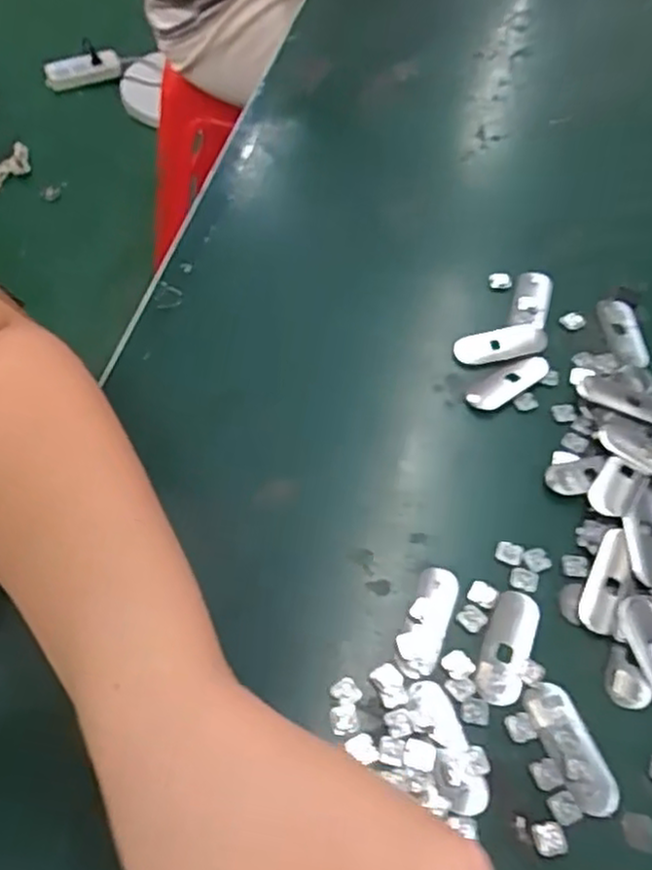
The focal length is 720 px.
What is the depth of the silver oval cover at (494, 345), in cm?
39.8
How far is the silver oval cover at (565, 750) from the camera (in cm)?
28.6
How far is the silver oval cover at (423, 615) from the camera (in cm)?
31.1
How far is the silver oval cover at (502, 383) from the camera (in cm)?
38.1
